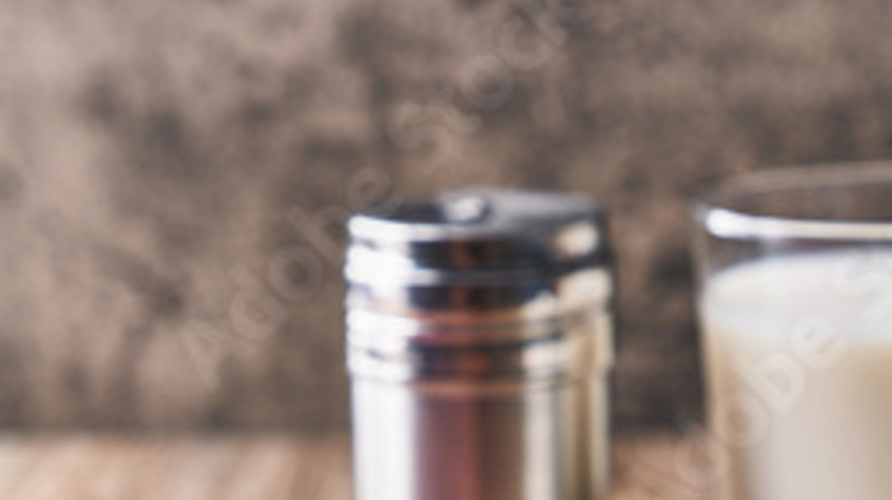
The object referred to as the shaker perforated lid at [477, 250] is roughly 50 millimetres long.
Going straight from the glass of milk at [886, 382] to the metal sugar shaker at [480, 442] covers 78 millimetres.
